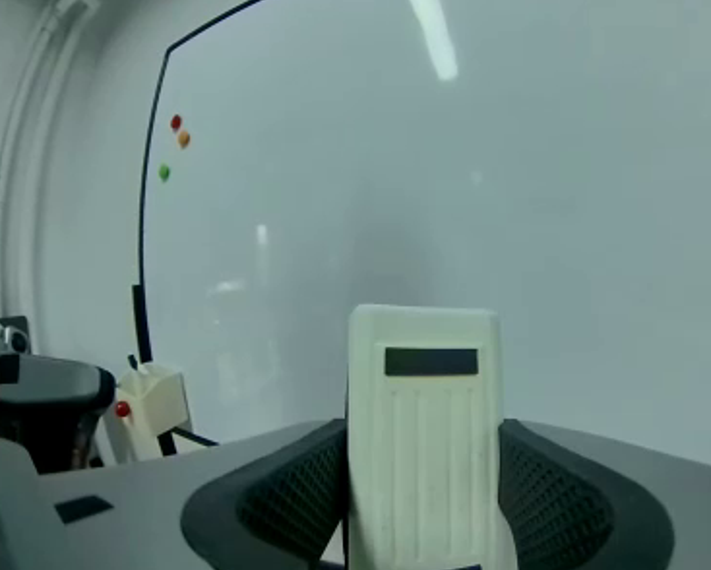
How far into the scene is the spot at (630, 301), counting from the camera?
Around 0.25 m
What distance separates the whiteboard @ (477, 208) from the camera?
Around 0.32 m
camera to the spot at (411, 121) distance pls
Around 0.35 m
Find the real distance, not the image one, between the whiteboard @ (477, 208) and the spot at (516, 446).
Around 0.30 m
I'd like to know which is nearer the camera: the spot at (516, 446) or the spot at (522, 299).
The spot at (516, 446)
